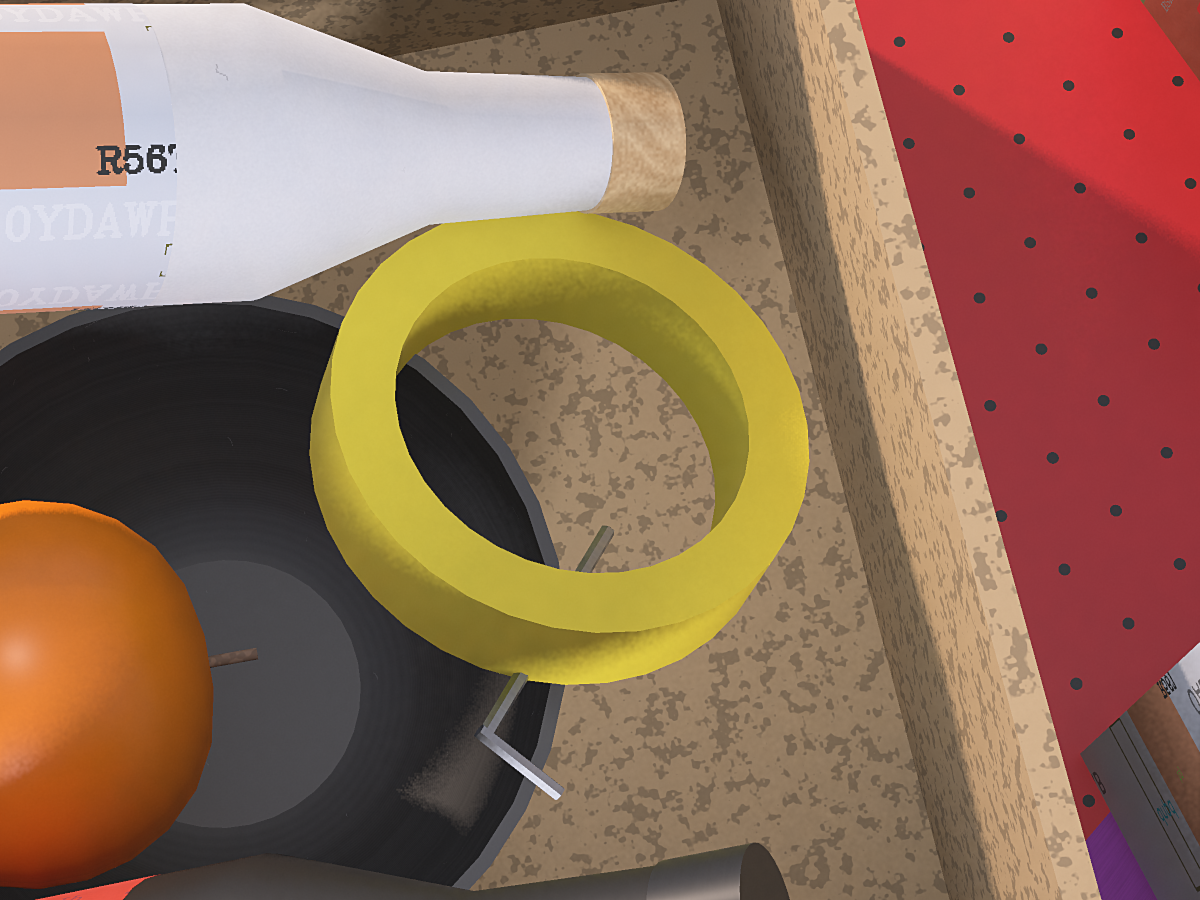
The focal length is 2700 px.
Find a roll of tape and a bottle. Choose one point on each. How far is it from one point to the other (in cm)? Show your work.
Roll of tape: pixel (496, 585), depth: about 53.4 cm
Bottle: pixel (279, 152), depth: about 52.0 cm
Difference across the image: about 9.4 cm
Depth difference = 53.4 - 52.0 = 1.4 cm
Distance = sqrt(difference across the image^2 + depth difference^2) = sqrt(9.4^2 + 1.4^2) = 9.5 cm
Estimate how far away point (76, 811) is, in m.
0.53
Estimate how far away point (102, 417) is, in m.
0.61
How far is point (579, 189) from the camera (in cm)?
56.9
